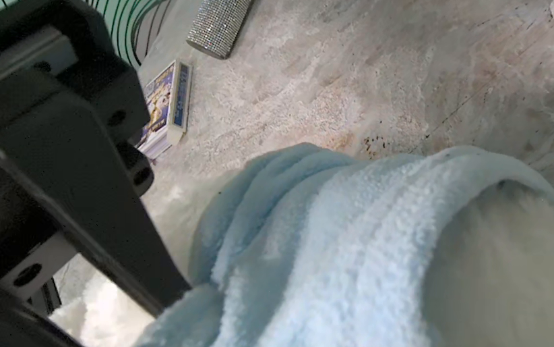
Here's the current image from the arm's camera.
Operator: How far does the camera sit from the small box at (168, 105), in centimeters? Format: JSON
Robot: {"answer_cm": 51.1}
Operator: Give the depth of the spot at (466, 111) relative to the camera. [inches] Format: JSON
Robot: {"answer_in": 9.4}
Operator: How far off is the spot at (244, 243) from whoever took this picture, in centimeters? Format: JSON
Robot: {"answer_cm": 12.9}
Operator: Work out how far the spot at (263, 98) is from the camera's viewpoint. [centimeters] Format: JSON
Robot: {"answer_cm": 41.4}
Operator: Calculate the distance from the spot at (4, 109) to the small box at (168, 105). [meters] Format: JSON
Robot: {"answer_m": 0.394}
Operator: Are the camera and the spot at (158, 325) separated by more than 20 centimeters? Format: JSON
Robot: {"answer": false}
